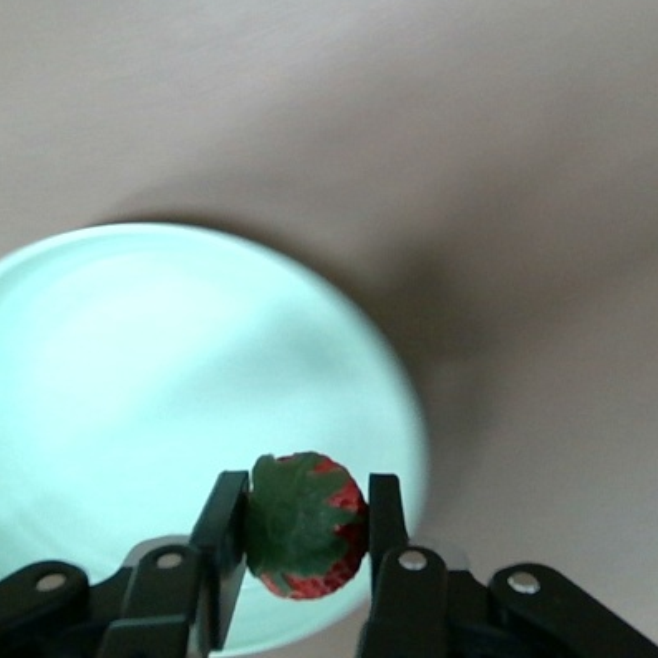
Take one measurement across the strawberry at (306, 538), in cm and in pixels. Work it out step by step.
Physical size ≈ 3.2 cm
Opposite edges: (306, 453), (306, 599)
Size in pixels = 599 − 453 = 146 px
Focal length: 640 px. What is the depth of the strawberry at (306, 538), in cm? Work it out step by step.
Depth = focal length × physical size / size in pixels = 640 × 3.2 / 146 = 14.0 cm
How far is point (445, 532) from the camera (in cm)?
28.9
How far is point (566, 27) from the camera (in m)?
0.223
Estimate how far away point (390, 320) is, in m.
0.258
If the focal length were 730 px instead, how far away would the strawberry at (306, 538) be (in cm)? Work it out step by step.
Depth = focal length × physical size / size in pixels = 730 × 3.2 / 146 = 16.0 cm
